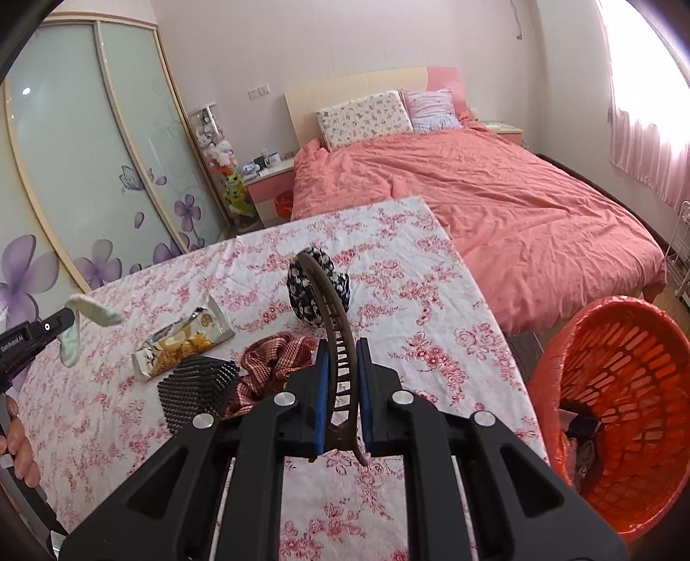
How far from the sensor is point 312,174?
140.2 centimetres

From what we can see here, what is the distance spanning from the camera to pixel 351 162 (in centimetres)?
143.4

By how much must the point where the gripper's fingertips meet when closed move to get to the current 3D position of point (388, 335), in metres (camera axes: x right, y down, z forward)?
(0.039, 0.012, 0.105)

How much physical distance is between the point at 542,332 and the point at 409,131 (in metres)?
1.733

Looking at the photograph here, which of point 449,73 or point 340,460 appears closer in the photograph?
point 340,460

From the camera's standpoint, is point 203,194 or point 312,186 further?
point 203,194

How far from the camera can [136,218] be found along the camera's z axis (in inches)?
45.21

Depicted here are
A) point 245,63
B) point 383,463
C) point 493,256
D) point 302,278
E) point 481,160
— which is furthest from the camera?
point 245,63

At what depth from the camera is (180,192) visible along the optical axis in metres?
1.596

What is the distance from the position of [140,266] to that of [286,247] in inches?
50.62

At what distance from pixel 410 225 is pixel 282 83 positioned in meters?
2.051

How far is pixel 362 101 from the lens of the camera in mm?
1657

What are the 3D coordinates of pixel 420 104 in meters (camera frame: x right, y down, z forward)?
(0.596, -1.382, 1.681)

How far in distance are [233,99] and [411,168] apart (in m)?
1.603

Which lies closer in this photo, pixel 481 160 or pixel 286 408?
pixel 286 408

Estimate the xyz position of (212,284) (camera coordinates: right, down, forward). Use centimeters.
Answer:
(-19.5, 0.4, 36.2)

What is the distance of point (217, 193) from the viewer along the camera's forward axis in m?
2.127

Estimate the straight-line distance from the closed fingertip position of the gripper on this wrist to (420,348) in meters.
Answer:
0.110

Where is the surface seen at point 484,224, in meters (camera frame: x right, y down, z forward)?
(0.441, -0.183, 0.745)

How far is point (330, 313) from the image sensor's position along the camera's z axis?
0.112m

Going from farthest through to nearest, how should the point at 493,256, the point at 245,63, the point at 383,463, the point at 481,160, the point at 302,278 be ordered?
the point at 245,63
the point at 481,160
the point at 493,256
the point at 302,278
the point at 383,463

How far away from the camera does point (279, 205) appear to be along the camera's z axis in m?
1.780

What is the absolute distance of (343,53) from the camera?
1528 millimetres

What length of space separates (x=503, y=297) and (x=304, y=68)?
212.3 cm

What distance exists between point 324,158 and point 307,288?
61.69 inches

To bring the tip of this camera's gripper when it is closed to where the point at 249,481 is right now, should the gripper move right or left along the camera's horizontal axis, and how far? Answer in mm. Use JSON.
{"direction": "left", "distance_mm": 22}

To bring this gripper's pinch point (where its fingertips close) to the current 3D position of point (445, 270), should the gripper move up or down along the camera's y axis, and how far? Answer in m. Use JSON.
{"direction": "up", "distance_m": 0.049}
